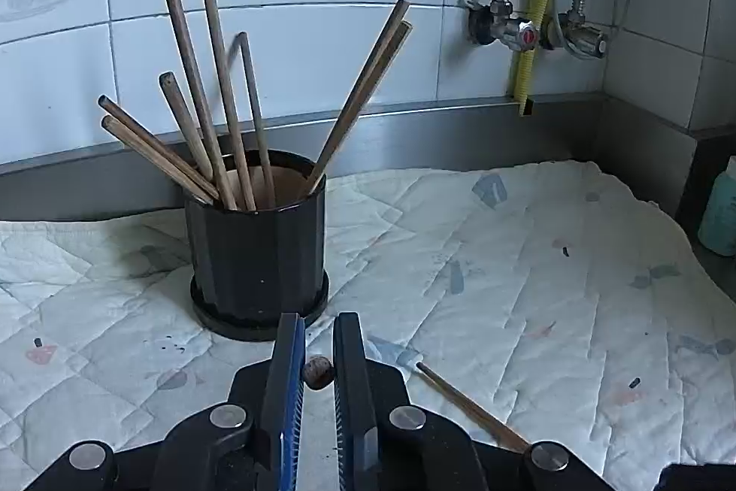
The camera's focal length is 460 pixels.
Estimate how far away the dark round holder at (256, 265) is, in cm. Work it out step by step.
Physical size ~ 9.5 cm
Edges: (190, 248), (323, 244)
Size in the image = sqrt((323 - 190)**2 + (248 - 244)**2) = 133 px
Distance from the camera = focal length * physical size / size in the image = 460 * 9.5 / 133 = 32.9 cm
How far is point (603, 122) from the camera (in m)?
0.594
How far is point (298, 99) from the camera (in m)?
0.435
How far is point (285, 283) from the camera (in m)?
0.322
